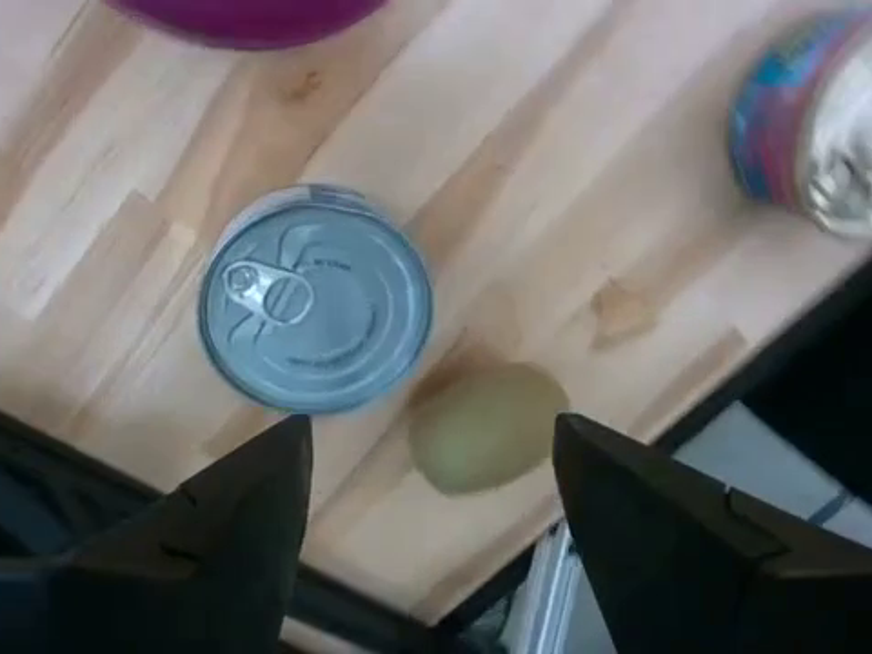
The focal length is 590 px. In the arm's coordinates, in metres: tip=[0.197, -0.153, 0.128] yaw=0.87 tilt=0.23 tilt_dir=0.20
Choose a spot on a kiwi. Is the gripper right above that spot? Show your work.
Kiwi: pixel (485, 426)
Going straight down, the gripper lands at: (357, 240)
Error right in the picture ≈ 0.051 m
Error up in the picture ≈ -0.082 m
Picture right, in the arm's axes = (cos(yaw), sin(yaw)) = (cos(0.87), sin(0.87)) = (0.645, 0.764)
Picture up, in the arm's axes = (-sin(yaw), cos(yaw)) = (-0.764, 0.645)
Move = error right × picture right + error up × picture up = 0.051 × (0.645, 0.764) + (-0.082) × (-0.764, 0.645) = (0.096, -0.014) m
Target = tip + move = (0.197, -0.153) + (0.096, -0.014) = (0.293, -0.167) m
Distance to move = √(0.096² + (-0.014)²) = 0.097 m
Lined up (within 0.02 m)? 0.097 ≥ 0.02, so no
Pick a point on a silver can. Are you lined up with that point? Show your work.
Silver can: pixel (317, 298)
Going straight down, the gripper lands at: (357, 240)
Error right in the picture ≈ -0.015 m
Error up in the picture ≈ -0.021 m
Picture right, in the arm's axes = (cos(yaw), sin(yaw)) = (cos(0.87), sin(0.87)) = (0.645, 0.764)
Picture up, in the arm's axes = (-sin(yaw), cos(yaw)) = (-0.764, 0.645)
Move = error right × picture right + error up × picture up = -0.015 × (0.645, 0.764) + (-0.021) × (-0.764, 0.645) = (0.006, -0.025) m
Target = tip + move = (0.197, -0.153) + (0.006, -0.025) = (0.203, -0.178) m
Distance to move = √(0.006² + (-0.025)²) = 0.026 m
Lined up (within 0.02 m)? 0.026 ≥ 0.02, so no
